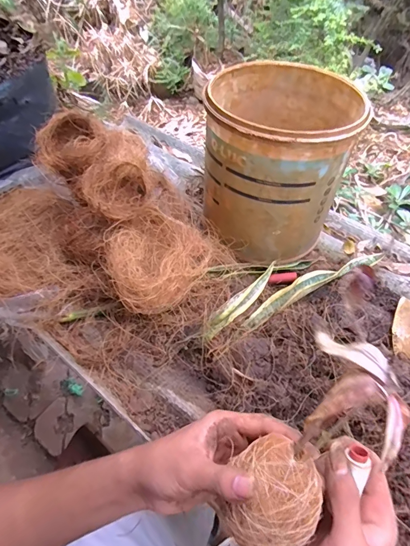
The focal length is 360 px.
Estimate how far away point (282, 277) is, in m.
0.457
